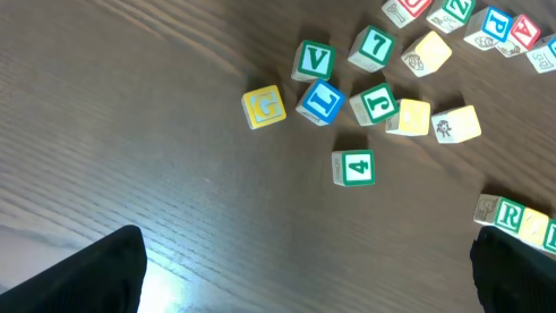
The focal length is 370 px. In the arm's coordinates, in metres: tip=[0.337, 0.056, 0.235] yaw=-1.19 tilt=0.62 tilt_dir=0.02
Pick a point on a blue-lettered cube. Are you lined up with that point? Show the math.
Blue-lettered cube: pixel (319, 106)
Where the gripper would land, going straight down: (238, 186)
Offset right in the image ≈ 0.066 m
Offset up in the image ≈ 0.071 m
Image right, in the arm's axes = (cos(yaw), sin(yaw)) = (cos(-1.19), sin(-1.19)) = (0.372, -0.928)
Image up, in the arm's axes = (-sin(yaw), cos(yaw)) = (0.928, 0.372)
Move = offset right × image right + offset up × image up = 0.066 × (0.372, -0.928) + 0.071 × (0.928, 0.372) = (0.090, -0.035) m
New position = tip + move = (0.337, 0.056) + (0.090, -0.035) = (0.427, 0.021) m
Length of the move = √(0.090² + (-0.035)²) = 0.097 m
Lined up (within 0.02 m)? 0.097 ≥ 0.02, so no
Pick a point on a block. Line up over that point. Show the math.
Block: pixel (428, 53)
Where the gripper would land, going straight down: (238, 186)
Offset right in the image ≈ 0.172 m
Offset up in the image ≈ 0.125 m
Image right, in the arm's axes = (cos(yaw), sin(yaw)) = (cos(-1.19), sin(-1.19)) = (0.372, -0.928)
Image up, in the arm's axes = (-sin(yaw), cos(yaw)) = (0.928, 0.372)
Move = offset right × image right + offset up × image up = 0.172 × (0.372, -0.928) + 0.125 × (0.928, 0.372) = (0.180, -0.113) m
New position = tip + move = (0.337, 0.056) + (0.180, -0.113) = (0.517, -0.057) m
Length of the move = √(0.180² + (-0.113)²) = 0.213 m
Lined up to begin with (within 0.02 m)? 0.213 ≥ 0.02, so no
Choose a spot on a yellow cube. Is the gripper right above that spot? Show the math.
Yellow cube: pixel (408, 123)
Where the gripper would land, going straight down: (238, 186)
Offset right in the image ≈ 0.150 m
Offset up in the image ≈ 0.058 m
Image right, in the arm's axes = (cos(yaw), sin(yaw)) = (cos(-1.19), sin(-1.19)) = (0.372, -0.928)
Image up, in the arm's axes = (-sin(yaw), cos(yaw)) = (0.928, 0.372)
Move = offset right × image right + offset up × image up = 0.150 × (0.372, -0.928) + 0.058 × (0.928, 0.372) = (0.110, -0.118) m
New position = tip + move = (0.337, 0.056) + (0.110, -0.118) = (0.447, -0.062) m
Length of the move = √(0.110² + (-0.118)²) = 0.161 m
Lined up (within 0.02 m)? 0.161 ≥ 0.02, so no
